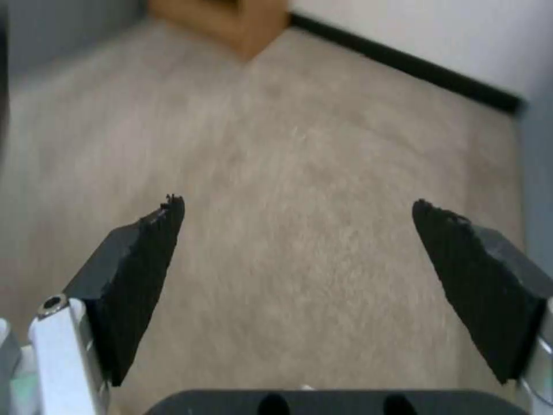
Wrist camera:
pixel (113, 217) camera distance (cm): 52.4
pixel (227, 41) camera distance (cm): 88.9
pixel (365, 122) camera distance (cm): 77.8
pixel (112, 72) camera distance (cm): 79.2
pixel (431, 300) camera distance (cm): 49.1
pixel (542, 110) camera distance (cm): 69.8
